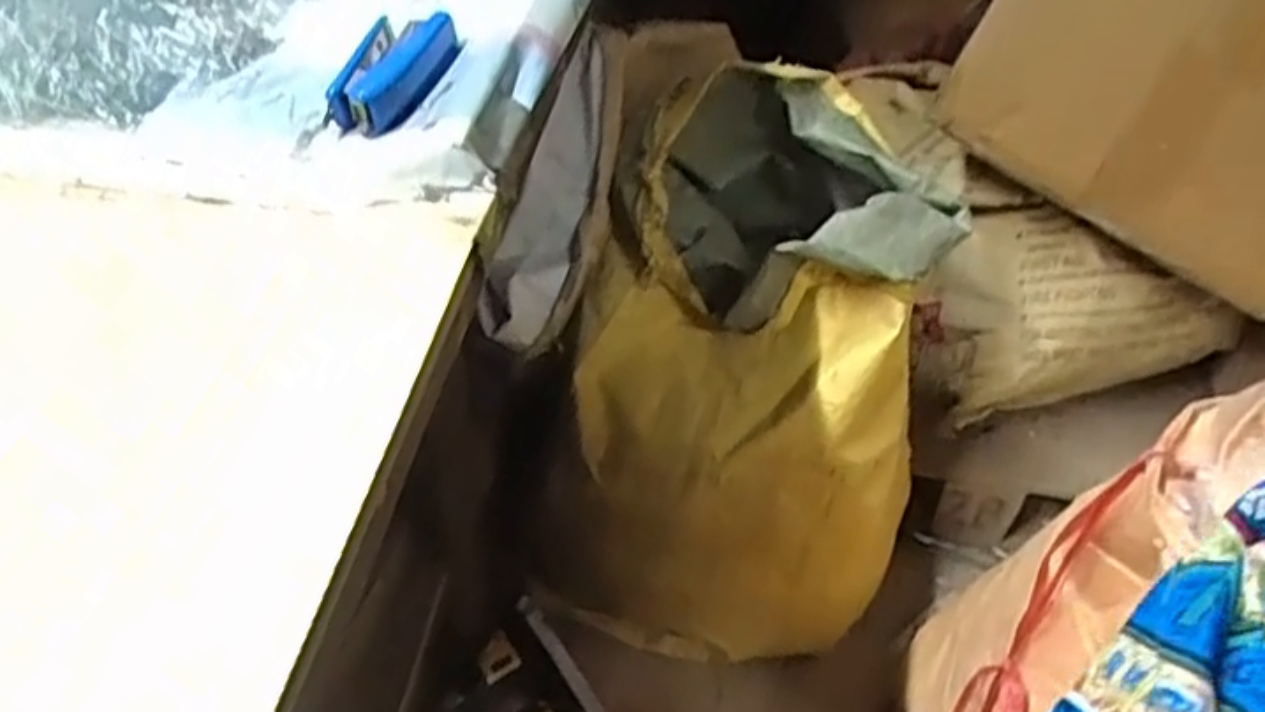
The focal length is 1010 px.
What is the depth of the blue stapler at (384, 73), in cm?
51.2
